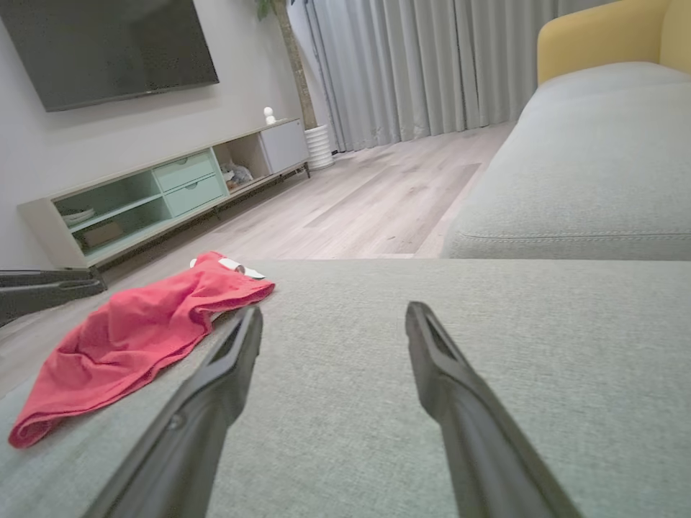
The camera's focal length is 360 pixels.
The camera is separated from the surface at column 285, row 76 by 338.8 centimeters.
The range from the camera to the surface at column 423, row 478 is 15.3 centimeters.
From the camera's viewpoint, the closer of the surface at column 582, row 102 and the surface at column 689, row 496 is the surface at column 689, row 496.
